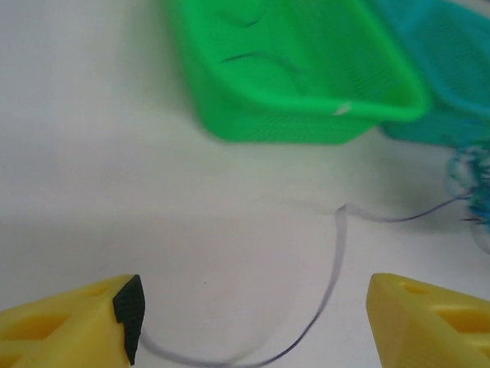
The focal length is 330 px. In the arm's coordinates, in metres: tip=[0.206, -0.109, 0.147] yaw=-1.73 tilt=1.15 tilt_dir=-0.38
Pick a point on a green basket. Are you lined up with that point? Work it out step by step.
Green basket: pixel (290, 60)
Going straight down, the gripper lands at: (157, 355)
Error right in the picture ~ 0.120 m
Error up in the picture ~ 0.357 m
Picture right, in the arm's axes = (cos(yaw), sin(yaw)) = (cos(-1.73), sin(-1.73)) = (-0.159, -0.987)
Picture up, in the arm's axes = (-sin(yaw), cos(yaw)) = (0.987, -0.159)
Move = error right * picture right + error up * picture up = 0.120 * (-0.159, -0.987) + 0.357 * (0.987, -0.159) = (0.333, -0.175) m
New position = tip + move = (0.206, -0.109) + (0.333, -0.175) = (0.539, -0.284) m
Distance to move = sqrt(0.333**2 + (-0.175)**2) = 0.376 m
Lined up (within 0.02 m)? 0.376 >= 0.02, so no
